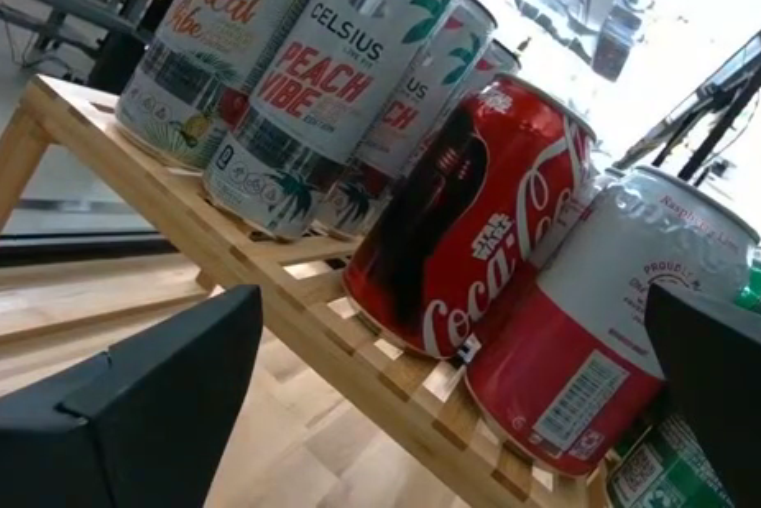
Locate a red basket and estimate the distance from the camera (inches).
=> I'd need a view that shows the red basket, and this one doesn't.
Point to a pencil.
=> I don't see any pencil in this image.
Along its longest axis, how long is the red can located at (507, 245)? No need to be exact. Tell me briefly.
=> Roughly 5in.
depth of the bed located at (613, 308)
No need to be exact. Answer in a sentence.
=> I can't answer that: there isn't a bed in the photo.
